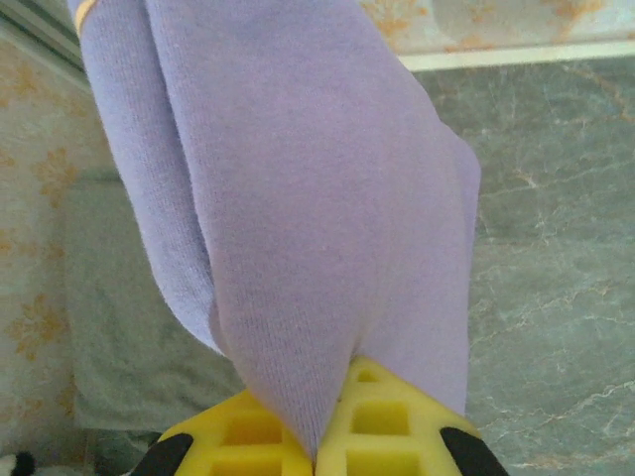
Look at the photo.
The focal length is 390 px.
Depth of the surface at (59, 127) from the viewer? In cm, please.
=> 36.4
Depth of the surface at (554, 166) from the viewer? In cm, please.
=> 30.3
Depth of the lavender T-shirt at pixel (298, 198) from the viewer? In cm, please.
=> 7.9
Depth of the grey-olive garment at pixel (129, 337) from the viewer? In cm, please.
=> 32.0
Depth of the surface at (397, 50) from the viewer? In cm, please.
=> 34.1
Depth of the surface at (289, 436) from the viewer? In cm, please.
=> 6.0
